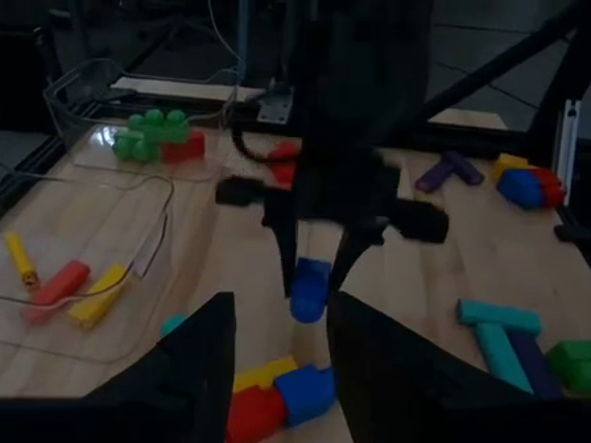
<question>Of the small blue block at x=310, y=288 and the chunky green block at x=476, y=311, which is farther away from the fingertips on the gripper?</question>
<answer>The chunky green block.</answer>
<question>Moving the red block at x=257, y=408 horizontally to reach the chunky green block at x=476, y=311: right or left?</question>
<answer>Right.</answer>
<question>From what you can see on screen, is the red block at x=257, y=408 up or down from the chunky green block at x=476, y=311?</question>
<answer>Down.</answer>
